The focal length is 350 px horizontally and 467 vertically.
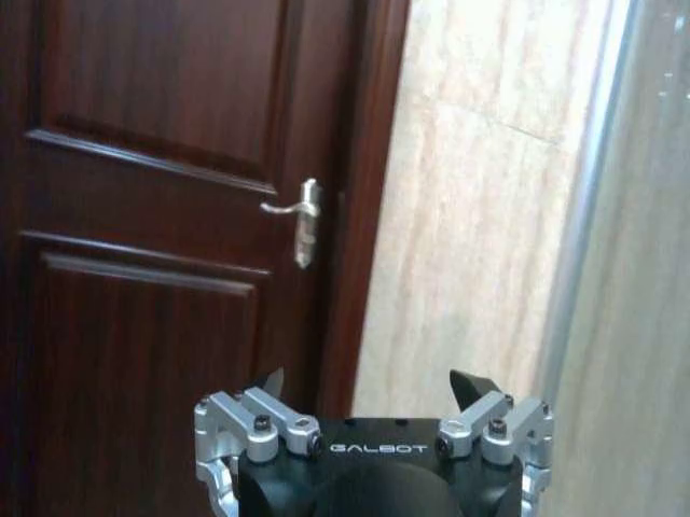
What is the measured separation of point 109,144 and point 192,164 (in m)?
0.15

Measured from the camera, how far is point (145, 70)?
0.66 metres

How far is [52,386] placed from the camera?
26.95 inches

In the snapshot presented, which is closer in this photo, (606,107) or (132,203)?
(132,203)

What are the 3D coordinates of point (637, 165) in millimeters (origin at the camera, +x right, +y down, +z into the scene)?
(630, -155, 762)

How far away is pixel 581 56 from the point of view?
833 mm

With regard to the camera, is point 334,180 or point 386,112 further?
point 334,180

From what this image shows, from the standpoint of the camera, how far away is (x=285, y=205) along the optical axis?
0.76 m

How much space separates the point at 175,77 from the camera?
673 millimetres

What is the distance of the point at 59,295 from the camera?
2.189 ft

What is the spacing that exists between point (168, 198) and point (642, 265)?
0.97 meters

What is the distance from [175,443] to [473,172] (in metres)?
0.79

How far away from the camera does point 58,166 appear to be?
2.100 ft

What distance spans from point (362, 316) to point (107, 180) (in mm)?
527

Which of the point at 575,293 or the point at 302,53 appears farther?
the point at 575,293

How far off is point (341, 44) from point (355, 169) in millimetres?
220

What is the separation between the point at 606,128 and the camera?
0.82 meters

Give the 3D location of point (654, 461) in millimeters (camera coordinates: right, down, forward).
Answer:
(579, 286, 661)

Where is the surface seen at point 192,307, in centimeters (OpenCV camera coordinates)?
(-32.6, 7.4, 73.3)

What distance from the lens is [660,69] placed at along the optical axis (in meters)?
0.75

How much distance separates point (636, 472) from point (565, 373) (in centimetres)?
19.4
